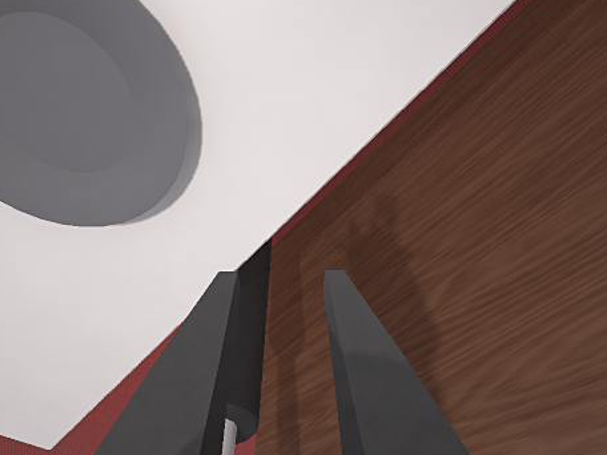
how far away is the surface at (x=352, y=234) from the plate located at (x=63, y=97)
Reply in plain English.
The distance is about 72.5 cm.
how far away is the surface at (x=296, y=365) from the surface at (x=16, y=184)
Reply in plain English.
The distance is about 61.8 cm.
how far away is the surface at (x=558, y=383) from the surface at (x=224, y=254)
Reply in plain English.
The distance is about 38.4 cm.
